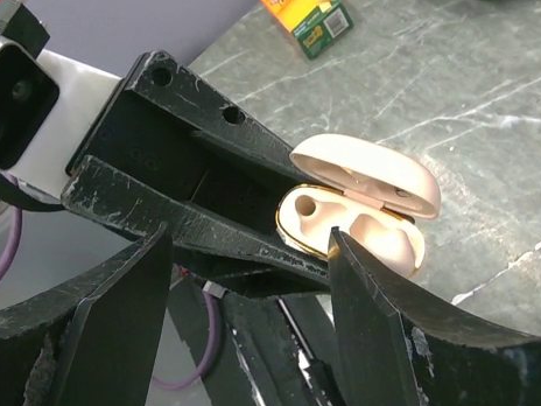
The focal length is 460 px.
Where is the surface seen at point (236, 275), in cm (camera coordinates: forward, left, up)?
(20.2, 1.5, -3.2)

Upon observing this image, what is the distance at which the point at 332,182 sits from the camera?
0.543 feet

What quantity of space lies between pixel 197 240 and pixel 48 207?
0.12 metres

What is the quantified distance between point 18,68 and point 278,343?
39.8 centimetres

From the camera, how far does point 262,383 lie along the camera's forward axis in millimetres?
482

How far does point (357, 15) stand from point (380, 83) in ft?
0.38

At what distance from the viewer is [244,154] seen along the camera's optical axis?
0.18 m

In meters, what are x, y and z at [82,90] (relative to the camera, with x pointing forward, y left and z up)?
(0.191, 0.080, 0.048)

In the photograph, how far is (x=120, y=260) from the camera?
113 mm

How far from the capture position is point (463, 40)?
50.4 centimetres

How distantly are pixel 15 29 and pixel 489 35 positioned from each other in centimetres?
48.2

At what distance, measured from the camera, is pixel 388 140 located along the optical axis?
1.667 feet

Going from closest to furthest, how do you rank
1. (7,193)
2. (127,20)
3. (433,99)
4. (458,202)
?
(7,193) < (458,202) < (433,99) < (127,20)

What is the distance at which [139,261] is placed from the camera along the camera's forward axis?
0.366 ft

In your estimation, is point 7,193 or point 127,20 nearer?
point 7,193

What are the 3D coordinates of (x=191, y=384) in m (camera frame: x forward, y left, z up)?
(0.521, 0.089, -0.203)

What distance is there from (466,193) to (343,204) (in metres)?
0.34

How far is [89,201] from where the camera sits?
0.17 meters

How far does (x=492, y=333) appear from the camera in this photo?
7.0 centimetres

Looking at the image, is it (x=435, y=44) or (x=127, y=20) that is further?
(x=127, y=20)

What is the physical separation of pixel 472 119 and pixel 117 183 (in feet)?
1.33

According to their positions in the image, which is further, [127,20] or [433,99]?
[127,20]

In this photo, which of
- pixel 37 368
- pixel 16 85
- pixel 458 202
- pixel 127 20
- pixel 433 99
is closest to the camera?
pixel 37 368
